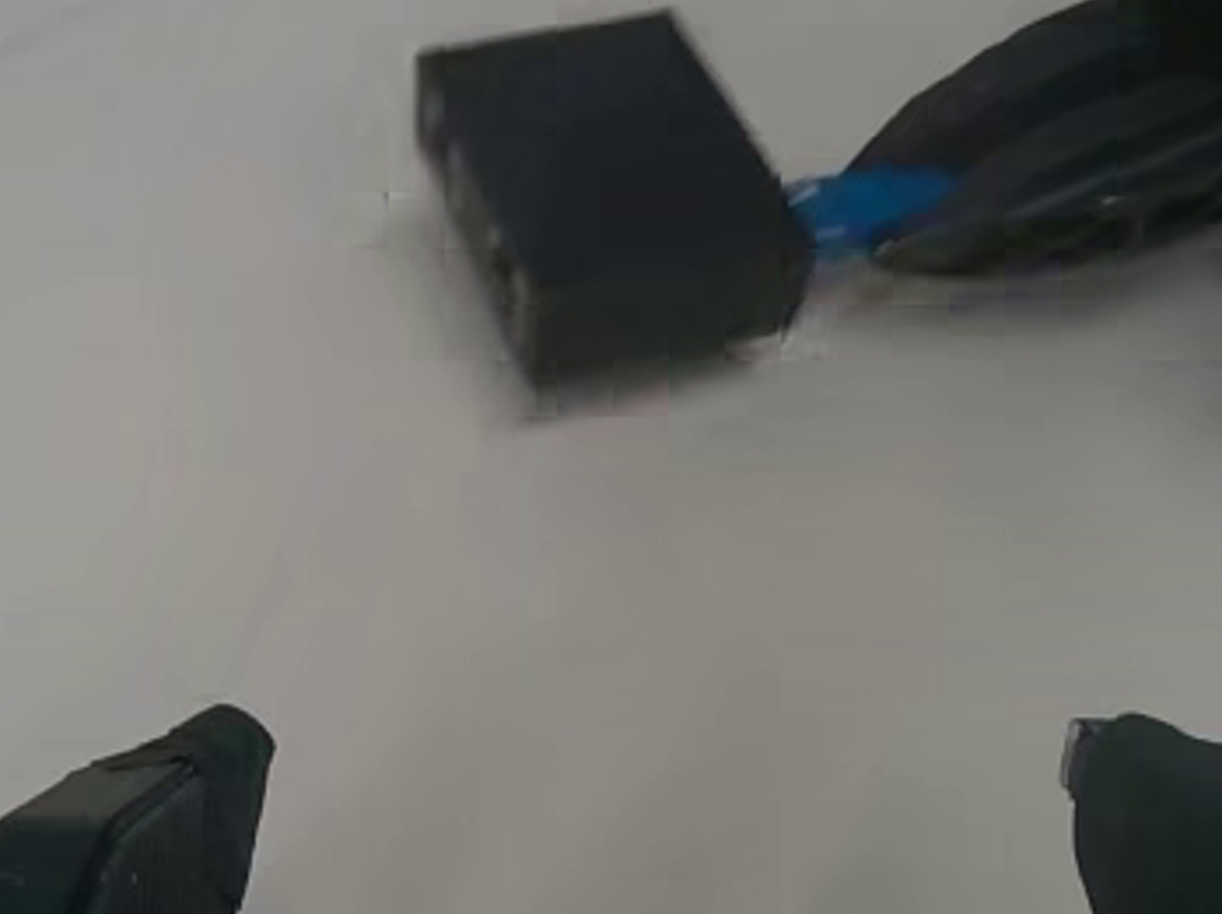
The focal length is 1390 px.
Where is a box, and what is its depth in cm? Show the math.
Position in the image: (611, 190)
Endpoints: (465, 250), (744, 126)
Apparent size = sqrt((744 - 465)^2 + (250 - 126)^2) = 305 px
True size: about 4.8 cm
Depth = focal length * true size / apparent size = 1390 * 4.8 / 305 = 21.9 cm
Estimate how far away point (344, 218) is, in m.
0.230
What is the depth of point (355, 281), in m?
0.222
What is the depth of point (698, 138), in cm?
21.1
